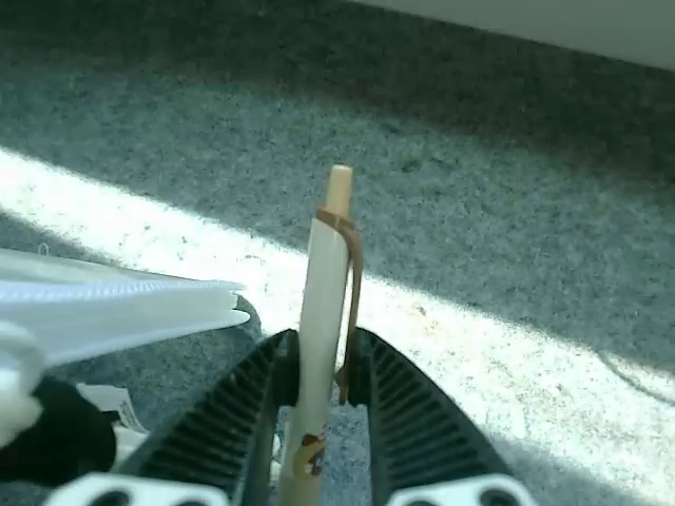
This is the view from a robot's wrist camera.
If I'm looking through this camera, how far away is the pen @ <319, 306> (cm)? The pen @ <319, 306> sits about 12.2 centimetres away.
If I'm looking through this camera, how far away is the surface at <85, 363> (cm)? The surface at <85, 363> sits about 24.7 centimetres away.
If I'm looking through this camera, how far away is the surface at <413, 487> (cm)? The surface at <413, 487> sits about 7.7 centimetres away.
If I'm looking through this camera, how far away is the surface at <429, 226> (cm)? The surface at <429, 226> sits about 28.2 centimetres away.
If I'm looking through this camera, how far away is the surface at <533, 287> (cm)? The surface at <533, 287> sits about 25.9 centimetres away.
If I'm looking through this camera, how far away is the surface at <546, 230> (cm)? The surface at <546, 230> sits about 27.7 centimetres away.
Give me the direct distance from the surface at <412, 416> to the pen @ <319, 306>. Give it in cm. 3.9 centimetres or so.
